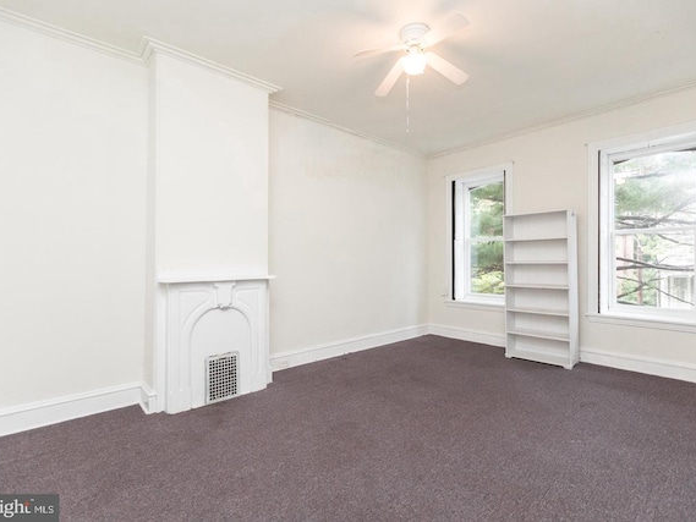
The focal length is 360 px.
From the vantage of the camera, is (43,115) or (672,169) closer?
(43,115)

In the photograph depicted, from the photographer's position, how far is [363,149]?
4409 mm

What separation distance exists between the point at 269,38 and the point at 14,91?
1.66 metres

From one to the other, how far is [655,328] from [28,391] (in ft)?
16.4

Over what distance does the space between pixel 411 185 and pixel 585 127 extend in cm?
213

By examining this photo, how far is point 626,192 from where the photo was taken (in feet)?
11.5

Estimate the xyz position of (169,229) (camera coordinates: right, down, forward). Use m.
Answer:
(-1.30, -0.23, 2.71)

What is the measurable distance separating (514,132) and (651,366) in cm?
283

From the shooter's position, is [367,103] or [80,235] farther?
[367,103]

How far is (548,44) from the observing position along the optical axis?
8.26ft

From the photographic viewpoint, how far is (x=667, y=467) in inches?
70.2

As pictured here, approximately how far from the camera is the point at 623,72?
2.85 m

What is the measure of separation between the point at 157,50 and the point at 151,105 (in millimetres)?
384

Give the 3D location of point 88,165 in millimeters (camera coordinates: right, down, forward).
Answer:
(-1829, -676, 2643)

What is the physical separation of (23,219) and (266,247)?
5.21 feet

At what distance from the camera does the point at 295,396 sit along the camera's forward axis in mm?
2885

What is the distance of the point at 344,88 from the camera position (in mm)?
3221

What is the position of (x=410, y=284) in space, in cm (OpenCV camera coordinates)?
(88, 32, 497)

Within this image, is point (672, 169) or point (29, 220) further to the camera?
point (672, 169)

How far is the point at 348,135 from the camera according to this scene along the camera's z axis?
4.22 m

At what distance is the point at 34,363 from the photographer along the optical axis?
247 centimetres
